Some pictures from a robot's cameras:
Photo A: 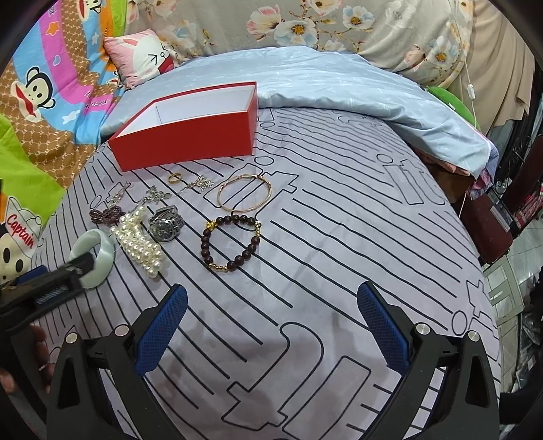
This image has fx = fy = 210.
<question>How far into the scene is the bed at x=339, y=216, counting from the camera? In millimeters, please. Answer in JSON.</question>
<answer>{"value_mm": 206}</answer>
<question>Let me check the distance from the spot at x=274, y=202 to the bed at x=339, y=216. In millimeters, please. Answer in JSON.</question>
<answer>{"value_mm": 69}</answer>
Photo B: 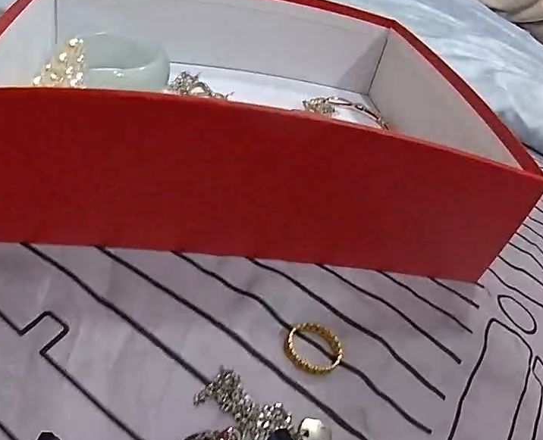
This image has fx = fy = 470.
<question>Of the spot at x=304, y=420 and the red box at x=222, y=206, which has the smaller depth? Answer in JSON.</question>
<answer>{"value": "spot at x=304, y=420"}</answer>
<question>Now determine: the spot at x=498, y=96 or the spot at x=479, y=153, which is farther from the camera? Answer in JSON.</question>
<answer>{"value": "spot at x=498, y=96"}</answer>
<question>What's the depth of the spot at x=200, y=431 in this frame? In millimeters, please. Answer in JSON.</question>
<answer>{"value_mm": 124}</answer>
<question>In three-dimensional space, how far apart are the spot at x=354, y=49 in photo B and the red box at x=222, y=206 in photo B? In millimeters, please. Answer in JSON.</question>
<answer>{"value_mm": 211}</answer>
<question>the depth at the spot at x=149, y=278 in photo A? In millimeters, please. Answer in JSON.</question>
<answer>{"value_mm": 172}</answer>
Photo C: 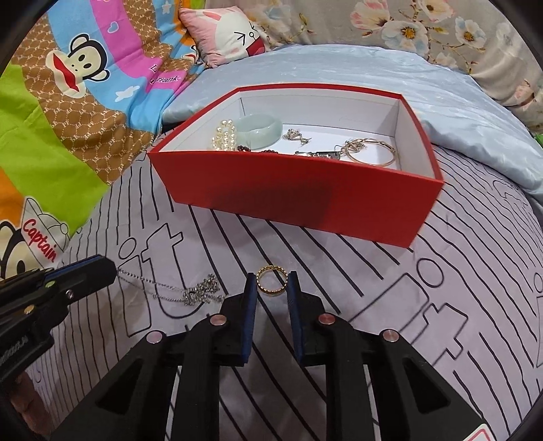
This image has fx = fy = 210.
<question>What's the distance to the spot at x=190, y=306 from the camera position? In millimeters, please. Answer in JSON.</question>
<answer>{"value_mm": 136}</answer>
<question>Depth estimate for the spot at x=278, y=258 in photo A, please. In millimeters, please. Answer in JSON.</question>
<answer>{"value_mm": 182}</answer>
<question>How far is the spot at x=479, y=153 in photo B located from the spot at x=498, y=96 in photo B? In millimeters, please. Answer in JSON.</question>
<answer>{"value_mm": 206}</answer>
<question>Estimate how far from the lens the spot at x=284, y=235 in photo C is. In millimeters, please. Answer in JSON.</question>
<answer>{"value_mm": 160}</answer>
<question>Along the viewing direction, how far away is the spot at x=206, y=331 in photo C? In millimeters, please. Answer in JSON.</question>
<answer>{"value_mm": 70}</answer>
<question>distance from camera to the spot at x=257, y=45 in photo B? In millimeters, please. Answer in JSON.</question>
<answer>{"value_mm": 304}</answer>
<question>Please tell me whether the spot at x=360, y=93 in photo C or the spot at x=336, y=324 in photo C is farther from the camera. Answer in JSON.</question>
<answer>{"value": "spot at x=360, y=93 in photo C"}</answer>
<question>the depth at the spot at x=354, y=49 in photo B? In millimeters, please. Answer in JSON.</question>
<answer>{"value_mm": 316}</answer>
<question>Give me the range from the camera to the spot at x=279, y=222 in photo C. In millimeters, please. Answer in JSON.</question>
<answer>{"value_mm": 169}</answer>
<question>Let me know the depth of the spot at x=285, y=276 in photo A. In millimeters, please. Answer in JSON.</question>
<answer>{"value_mm": 171}</answer>
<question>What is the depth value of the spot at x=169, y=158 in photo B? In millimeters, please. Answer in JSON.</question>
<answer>{"value_mm": 143}</answer>
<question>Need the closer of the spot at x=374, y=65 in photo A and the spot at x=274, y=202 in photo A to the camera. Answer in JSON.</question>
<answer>{"value": "spot at x=274, y=202 in photo A"}</answer>
